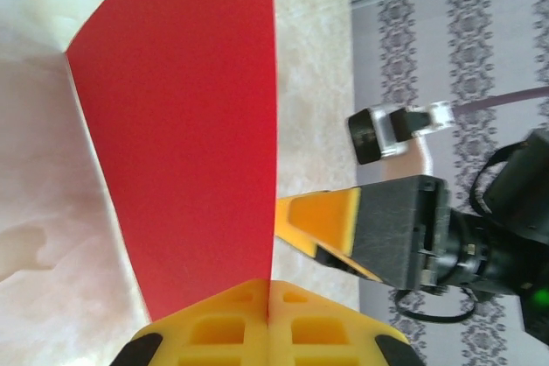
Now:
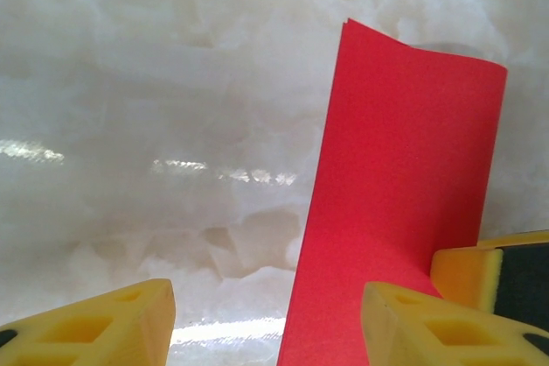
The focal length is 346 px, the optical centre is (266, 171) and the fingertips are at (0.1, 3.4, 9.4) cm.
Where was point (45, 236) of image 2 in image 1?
out of view
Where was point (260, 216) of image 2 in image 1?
[6, 233]
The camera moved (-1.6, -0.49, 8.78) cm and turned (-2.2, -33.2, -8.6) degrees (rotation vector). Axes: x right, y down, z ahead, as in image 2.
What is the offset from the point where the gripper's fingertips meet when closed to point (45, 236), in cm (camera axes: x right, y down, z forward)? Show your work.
In image 1: out of view, so can't triangulate
Depth by eye: about 10.4 cm
Right of the camera: about -6.8 cm
Down from the camera: about 2.0 cm
Offset = (right, down, depth) - fingertips = (-6.8, 2.0, 10.4) - (0.1, 3.4, 9.4) = (-6.9, -1.4, 1.0) cm
Would the fingertips close on that exact spot? no
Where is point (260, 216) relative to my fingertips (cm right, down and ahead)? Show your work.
In image 1: (6, 233)
Lens distortion: small
Without the rotation = (6, 233) rotated by (2.2, 33.2, 8.6) degrees = (240, 190)
Shift in y = 190 - 216 = -26 px
Pixels from centre = 190 - 171 = 19 px
Depth = (focal length * move down - pixels from centre * move ahead) / shift = (346 * (-0.49) - 19 * 8.78) / (-26) = (-169.54 - 166.82) / (-26) = -336.36 / (-26) = 12.9 cm
Right of the camera = (x - centre x) * depth / focal length = (260 - 266) * 12.9 / 346 = -0.2 cm
Down from the camera = (y - centre y) * depth / focal length = (216 - 171) * 12.9 / 346 = 1.7 cm
Offset = (right, down, depth) - fingertips = (-0.2, 1.7, 12.9) - (0.1, 3.4, 9.4) = (-0.3, -1.7, 3.5) cm
Would the fingertips close on that exact spot? no
